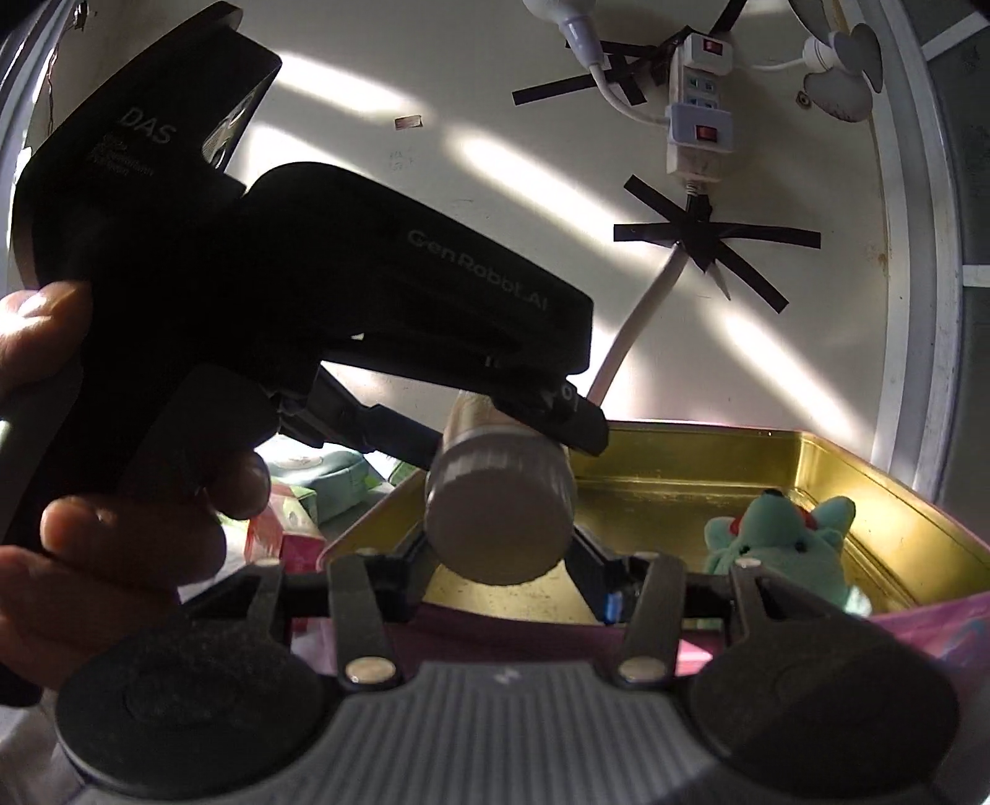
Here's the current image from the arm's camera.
After turning the image a quarter turn counterclockwise, would the white bottle at (500, 482) sit below or above the teal plush toy?
below
Comparing closeness to the camera, which of these claims is a mistake: the teal plush toy is nearer or the white bottle at (500, 482) is nearer?
the teal plush toy is nearer
Taking horizontal pixel position as a number rising toward the right, does the white bottle at (500, 482) score higher than the teal plush toy?
no
